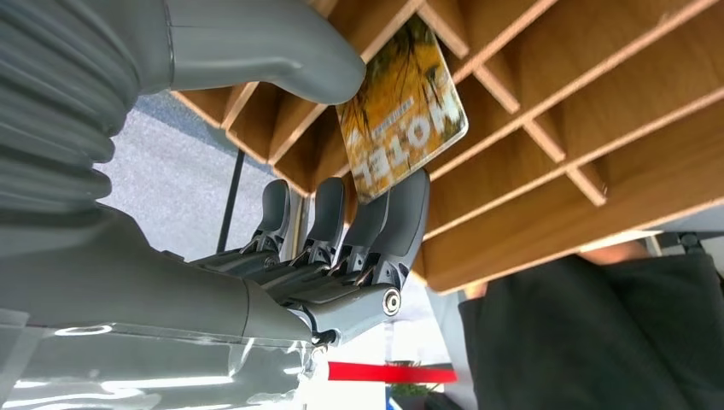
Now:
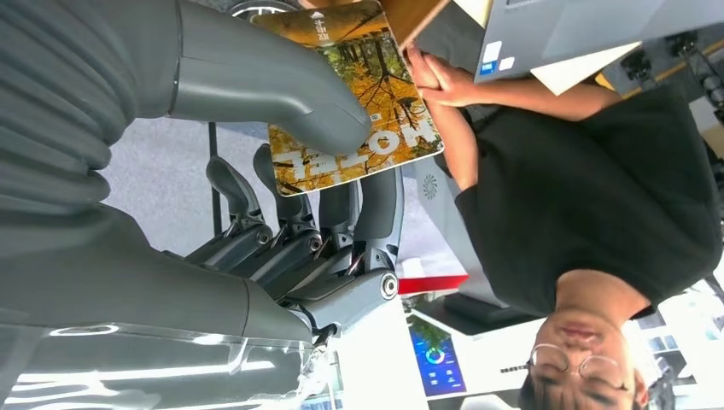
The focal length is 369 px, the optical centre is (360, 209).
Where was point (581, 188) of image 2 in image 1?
[590, 338]
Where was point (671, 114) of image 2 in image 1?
[698, 288]
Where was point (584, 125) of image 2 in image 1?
[604, 272]
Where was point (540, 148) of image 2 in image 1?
[554, 282]
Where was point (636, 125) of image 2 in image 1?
[659, 289]
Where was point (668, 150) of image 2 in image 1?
[690, 326]
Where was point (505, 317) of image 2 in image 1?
out of view
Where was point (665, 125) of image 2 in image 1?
[690, 297]
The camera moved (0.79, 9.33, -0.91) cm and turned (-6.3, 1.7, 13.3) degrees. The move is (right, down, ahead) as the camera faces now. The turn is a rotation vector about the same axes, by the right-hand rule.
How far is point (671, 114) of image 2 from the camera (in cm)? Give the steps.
Match in image 1: (698, 288)
Lens distortion: small
Corrected for the turn = (698, 288) rotated by (6.3, -1.7, -13.3) degrees = (681, 170)
Disparity in y = 170 - 114 = 56 px
Pixels from centre = 170 - 209 = -39 px
Depth = (focal length · move down - pixels from centre · move ahead) / disparity = (369 · 9.33 - (-39) · (-0.91)) / 56 = (3442.77 - 35.49) / 56 = 3407.28 / 56 = 60.8 cm
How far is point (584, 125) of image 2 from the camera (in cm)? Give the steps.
Match in image 1: (604, 272)
Lens distortion: small
Corrected for the turn = (604, 272) rotated by (6.3, -1.7, -13.3) degrees = (591, 175)
Disparity in y = 175 - 125 = 50 px
Pixels from centre = 175 - 209 = -34 px
Depth = (focal length · move down - pixels from centre · move ahead) / disparity = (369 · 9.33 - (-34) · (-0.91)) / 50 = (3442.77 - 30.94) / 50 = 3411.83 / 50 = 68.2 cm
